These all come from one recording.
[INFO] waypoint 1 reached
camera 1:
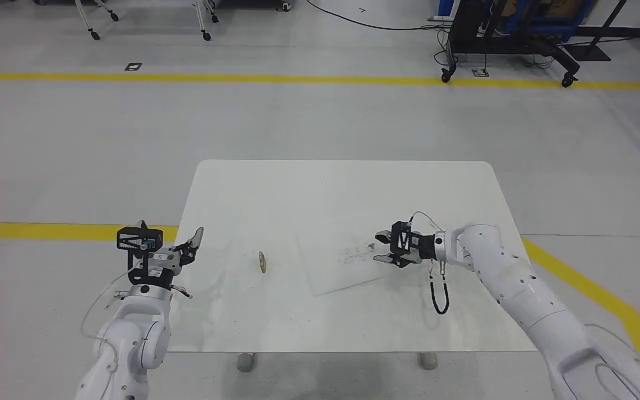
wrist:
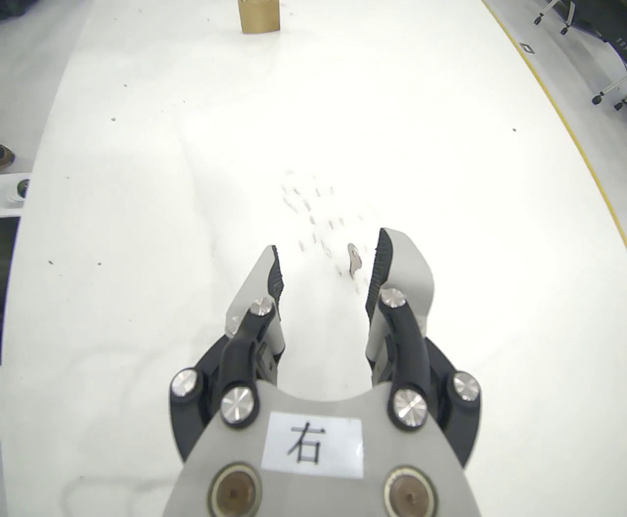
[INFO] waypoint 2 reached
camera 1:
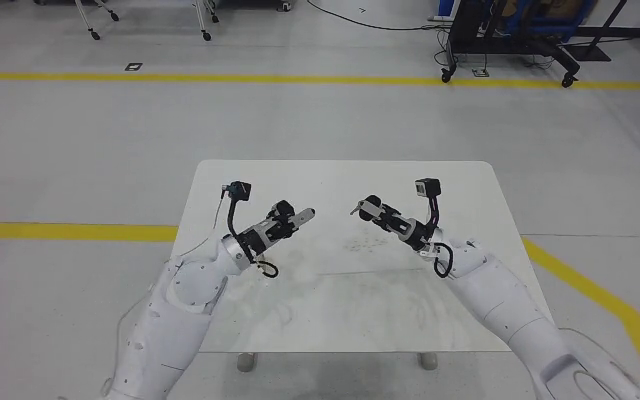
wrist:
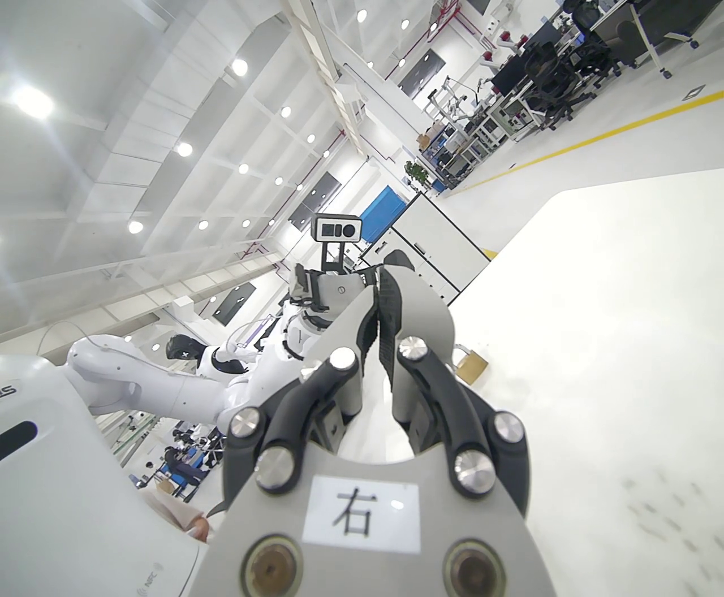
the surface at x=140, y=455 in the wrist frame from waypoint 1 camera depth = 13 centimetres
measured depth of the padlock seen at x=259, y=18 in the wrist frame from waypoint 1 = 25 centimetres
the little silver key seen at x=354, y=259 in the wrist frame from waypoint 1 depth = 19 centimetres
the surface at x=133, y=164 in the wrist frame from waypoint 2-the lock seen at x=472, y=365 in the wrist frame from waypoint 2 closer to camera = the lock seen at x=472, y=365 in the wrist frame from waypoint 2
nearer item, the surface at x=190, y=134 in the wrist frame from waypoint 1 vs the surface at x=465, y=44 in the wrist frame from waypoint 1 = the surface at x=190, y=134 in the wrist frame from waypoint 1
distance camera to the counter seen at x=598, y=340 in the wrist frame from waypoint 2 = 28 centimetres
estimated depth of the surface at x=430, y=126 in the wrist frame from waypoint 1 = 24 centimetres
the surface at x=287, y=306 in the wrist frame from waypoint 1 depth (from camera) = 17 centimetres
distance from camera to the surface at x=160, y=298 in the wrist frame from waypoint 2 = 518 centimetres
